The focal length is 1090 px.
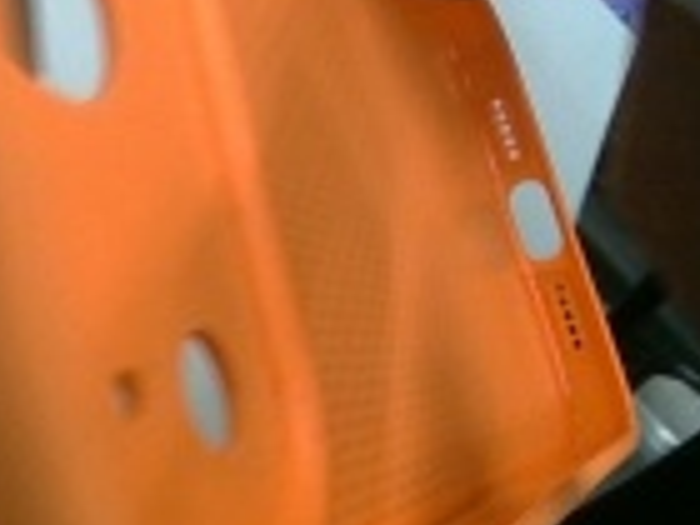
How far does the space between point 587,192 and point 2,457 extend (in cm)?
40.3

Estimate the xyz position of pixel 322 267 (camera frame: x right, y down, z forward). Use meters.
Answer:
(-0.003, 0.000, 0.106)

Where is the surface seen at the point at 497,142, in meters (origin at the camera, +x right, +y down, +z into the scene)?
(0.023, -0.019, 0.173)

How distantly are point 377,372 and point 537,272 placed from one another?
0.210 feet

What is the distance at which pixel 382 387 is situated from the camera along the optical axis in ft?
0.374

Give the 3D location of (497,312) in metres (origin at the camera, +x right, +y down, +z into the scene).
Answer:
(0.020, 0.007, 0.153)

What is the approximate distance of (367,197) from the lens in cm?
12.2

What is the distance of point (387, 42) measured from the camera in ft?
0.465

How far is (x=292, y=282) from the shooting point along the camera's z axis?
3.92 inches

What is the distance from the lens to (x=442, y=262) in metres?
0.140

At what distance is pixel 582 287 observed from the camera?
172 millimetres

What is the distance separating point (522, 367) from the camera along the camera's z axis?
6.15 inches

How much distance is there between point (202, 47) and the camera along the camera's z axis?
0.093m

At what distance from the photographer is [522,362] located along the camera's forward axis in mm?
157
